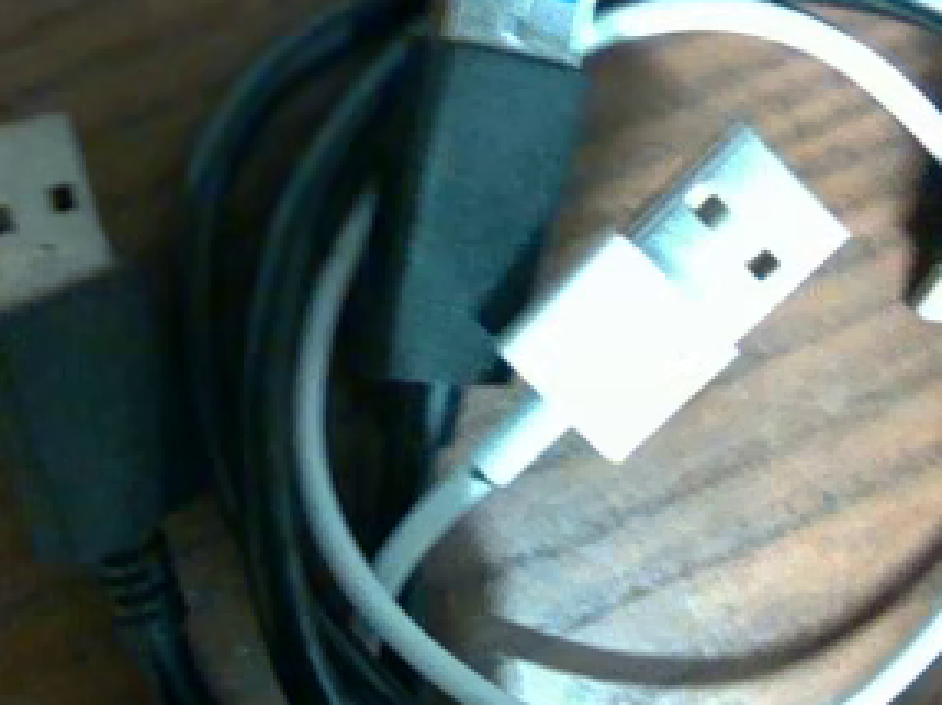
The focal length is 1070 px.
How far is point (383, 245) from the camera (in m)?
0.09
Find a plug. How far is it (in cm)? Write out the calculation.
Position in the image: (630, 334)
Endpoints: (550, 409), (798, 178)
Apparent size = √((798 − 550)² + (409 − 178)²) = 339 px
Real size ≈ 2.9 cm
Distance = focal length × real size / apparent size = 1070 × 2.9 / 339 = 9.2 cm
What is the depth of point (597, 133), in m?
0.10
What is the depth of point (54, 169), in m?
0.09
